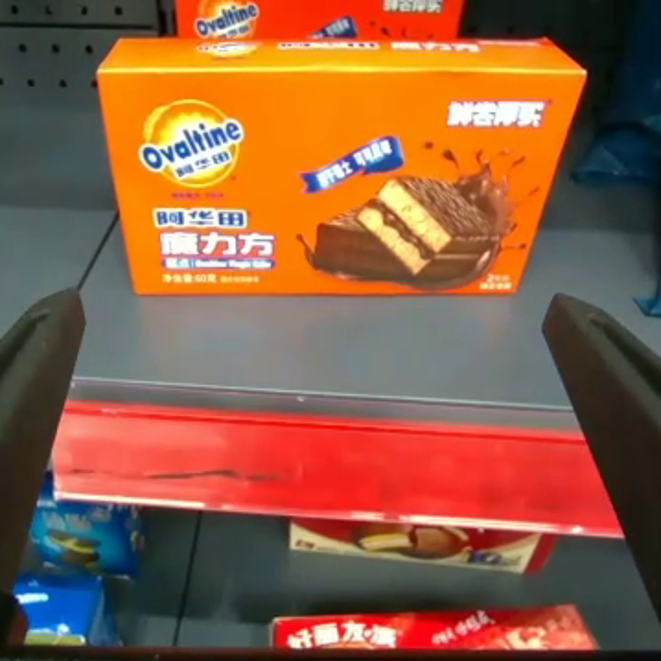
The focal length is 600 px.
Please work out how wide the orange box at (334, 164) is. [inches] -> Roughly 4.1 inches
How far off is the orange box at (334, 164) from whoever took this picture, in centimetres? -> Roughly 24.0 centimetres
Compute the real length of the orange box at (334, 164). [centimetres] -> Roughly 17.7 centimetres
